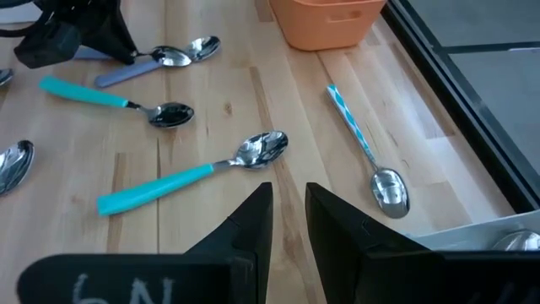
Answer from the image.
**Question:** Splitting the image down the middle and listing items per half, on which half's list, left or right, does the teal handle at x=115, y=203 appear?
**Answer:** left

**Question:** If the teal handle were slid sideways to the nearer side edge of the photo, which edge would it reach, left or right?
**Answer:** left

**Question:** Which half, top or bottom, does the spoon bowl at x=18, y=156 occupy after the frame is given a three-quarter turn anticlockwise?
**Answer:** top

